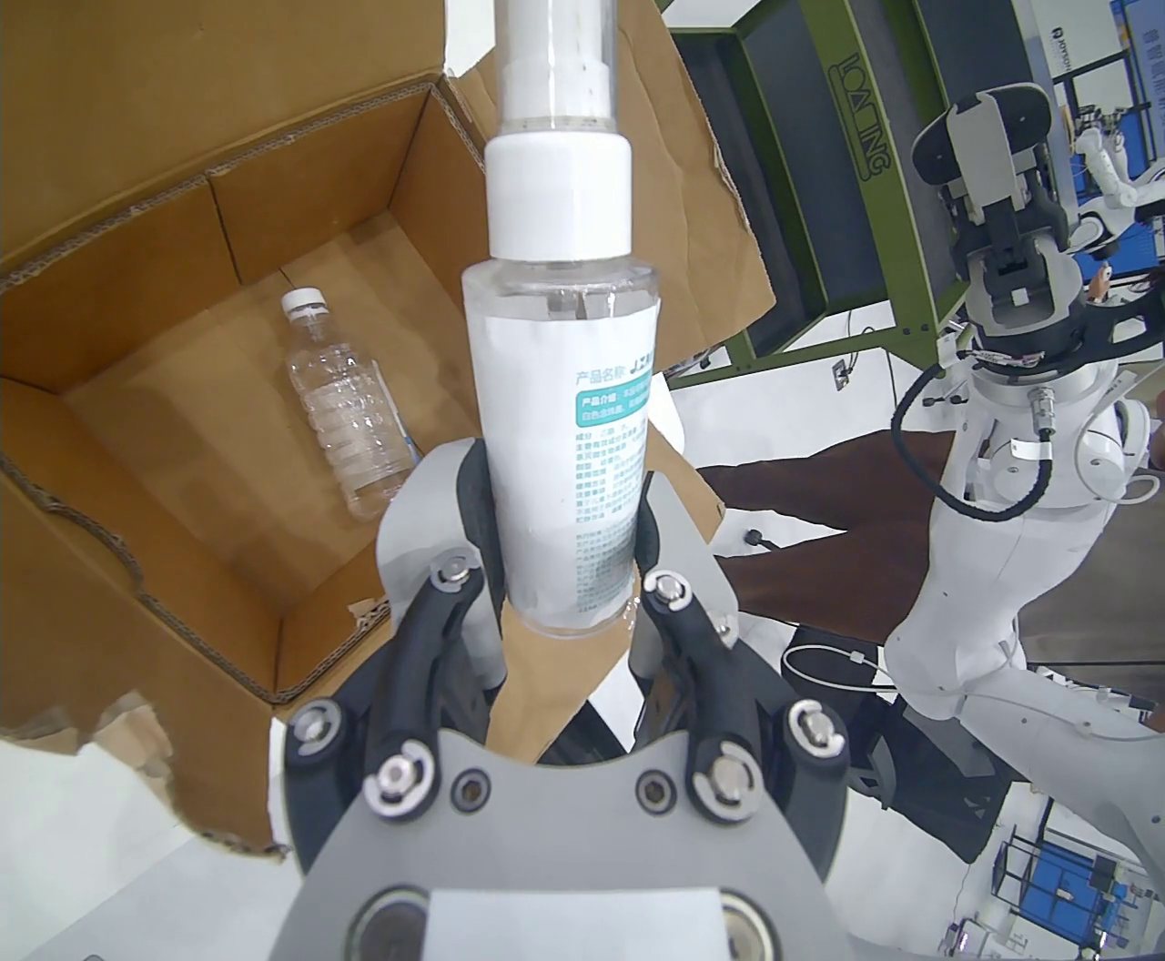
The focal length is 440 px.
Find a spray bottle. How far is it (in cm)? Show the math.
Position in the image: (565, 409)
Edge pixels: (466, 318), (657, 318)
Size in the image = 657 − 466 = 191 px
Physical size ≈ 3.7 cm
Distance from the camera = focal length × physical size / size in the image = 440 × 3.7 / 191 = 8.5 cm
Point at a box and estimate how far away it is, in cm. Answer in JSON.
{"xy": [136, 227], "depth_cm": 19.1}
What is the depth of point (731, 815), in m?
0.053
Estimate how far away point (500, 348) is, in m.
0.082
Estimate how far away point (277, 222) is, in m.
0.276
